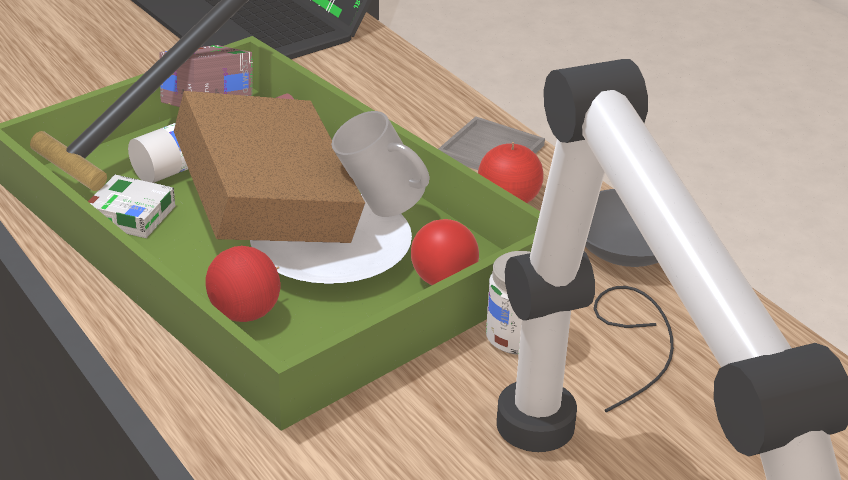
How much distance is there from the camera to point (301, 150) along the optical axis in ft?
5.47

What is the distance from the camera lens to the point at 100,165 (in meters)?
1.80

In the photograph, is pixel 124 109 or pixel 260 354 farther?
pixel 124 109

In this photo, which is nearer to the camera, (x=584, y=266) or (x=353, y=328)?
(x=584, y=266)

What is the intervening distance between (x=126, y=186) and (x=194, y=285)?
0.19 m

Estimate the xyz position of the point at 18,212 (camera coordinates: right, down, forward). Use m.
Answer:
(-0.493, -0.033, 1.716)

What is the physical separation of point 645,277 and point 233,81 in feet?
1.97

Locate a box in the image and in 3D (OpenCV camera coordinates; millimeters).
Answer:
(134, 204), at (-345, -42, 1681)

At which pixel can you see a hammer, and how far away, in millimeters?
(129,101), 1744 millimeters

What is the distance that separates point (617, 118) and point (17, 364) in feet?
1.84

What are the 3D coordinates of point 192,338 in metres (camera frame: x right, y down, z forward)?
(-0.245, 0.104, 1.493)

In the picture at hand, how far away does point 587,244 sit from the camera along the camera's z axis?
1633 millimetres

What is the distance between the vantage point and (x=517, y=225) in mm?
1635

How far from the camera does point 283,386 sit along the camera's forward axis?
1.38 metres

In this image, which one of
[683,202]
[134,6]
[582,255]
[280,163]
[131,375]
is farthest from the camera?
[134,6]

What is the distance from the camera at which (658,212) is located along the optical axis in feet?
3.36

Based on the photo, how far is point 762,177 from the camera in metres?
3.48

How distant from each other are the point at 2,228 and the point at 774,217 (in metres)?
2.44

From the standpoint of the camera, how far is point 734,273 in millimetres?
969
